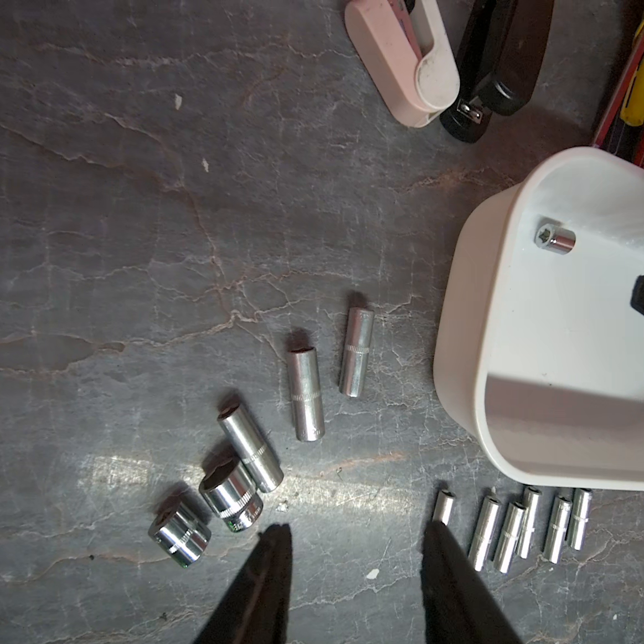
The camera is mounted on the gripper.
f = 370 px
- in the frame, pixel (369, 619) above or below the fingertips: below
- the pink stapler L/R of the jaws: right
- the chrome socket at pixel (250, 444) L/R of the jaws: left
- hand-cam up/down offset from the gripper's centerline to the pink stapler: 124 mm up
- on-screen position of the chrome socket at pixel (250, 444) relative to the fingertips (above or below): above
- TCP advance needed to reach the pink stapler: 171 mm
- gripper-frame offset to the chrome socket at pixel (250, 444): 56 mm left, 54 mm down, 90 mm forward
